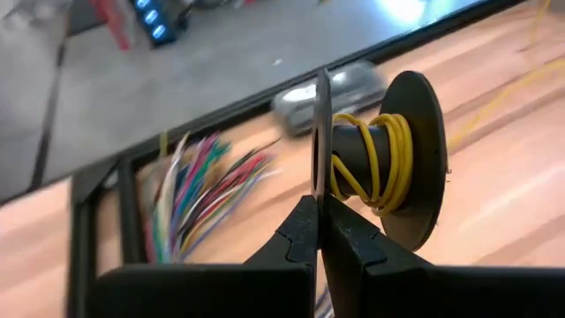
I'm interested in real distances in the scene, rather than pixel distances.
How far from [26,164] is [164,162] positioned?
1935mm

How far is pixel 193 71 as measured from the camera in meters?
2.03

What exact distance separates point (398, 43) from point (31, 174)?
2.04 m

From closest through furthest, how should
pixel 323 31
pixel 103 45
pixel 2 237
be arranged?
pixel 2 237 → pixel 323 31 → pixel 103 45

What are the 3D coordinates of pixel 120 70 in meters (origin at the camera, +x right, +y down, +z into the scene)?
(-1.303, -0.724, 2.240)

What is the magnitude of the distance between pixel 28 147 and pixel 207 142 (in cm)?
208.7

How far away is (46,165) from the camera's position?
166.3 centimetres

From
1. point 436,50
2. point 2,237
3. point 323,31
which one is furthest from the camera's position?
point 323,31

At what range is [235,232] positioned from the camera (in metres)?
0.31

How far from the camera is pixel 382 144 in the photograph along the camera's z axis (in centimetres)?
11.9

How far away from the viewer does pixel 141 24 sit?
2.20 metres

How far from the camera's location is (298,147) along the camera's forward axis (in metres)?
0.37

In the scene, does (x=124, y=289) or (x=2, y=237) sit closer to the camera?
(x=124, y=289)

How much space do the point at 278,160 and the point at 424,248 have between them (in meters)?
0.19

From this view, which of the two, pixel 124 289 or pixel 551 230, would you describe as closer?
pixel 124 289

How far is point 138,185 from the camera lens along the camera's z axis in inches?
14.38

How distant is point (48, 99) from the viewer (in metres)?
2.14

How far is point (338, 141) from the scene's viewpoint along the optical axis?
0.392ft

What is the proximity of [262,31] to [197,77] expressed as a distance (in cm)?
67.6

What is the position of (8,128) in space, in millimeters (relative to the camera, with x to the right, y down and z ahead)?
(-1929, -232, 1970)

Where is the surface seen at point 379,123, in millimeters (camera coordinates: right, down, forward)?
(43, -17, 129)

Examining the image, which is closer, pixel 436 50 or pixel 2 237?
pixel 2 237

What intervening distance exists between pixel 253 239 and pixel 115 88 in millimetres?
2226
